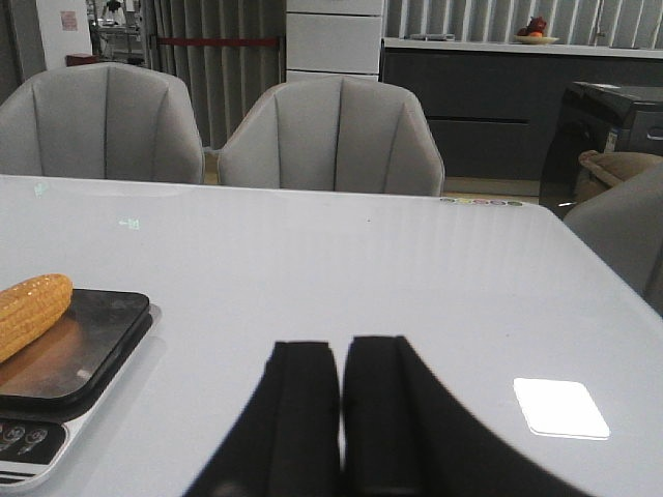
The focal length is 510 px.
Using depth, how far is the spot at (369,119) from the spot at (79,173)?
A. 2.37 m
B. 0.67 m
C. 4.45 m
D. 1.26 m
B
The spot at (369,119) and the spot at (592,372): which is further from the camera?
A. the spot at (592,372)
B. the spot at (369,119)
B
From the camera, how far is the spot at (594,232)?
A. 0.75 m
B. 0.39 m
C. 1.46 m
A
